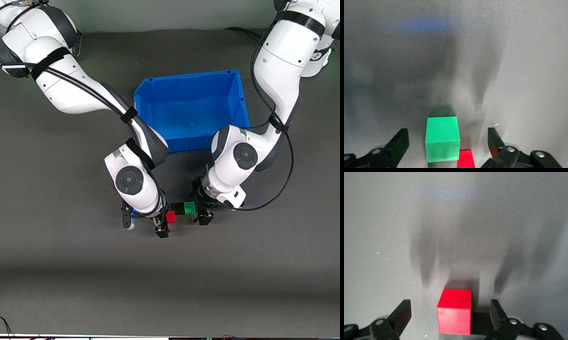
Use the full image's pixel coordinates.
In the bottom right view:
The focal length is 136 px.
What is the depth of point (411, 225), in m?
0.144
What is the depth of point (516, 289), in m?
0.155
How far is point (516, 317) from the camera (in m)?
0.160
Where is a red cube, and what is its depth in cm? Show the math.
Pixel: (454, 311)
Edges: (436, 311), (471, 312)
Apparent span = √((471 - 436)² + (312 - 311)²) = 35 px
Real span ≈ 3.3 cm
Distance from the camera = focal length · real span / apparent span = 136 · 3.3 / 35 = 12.8 cm
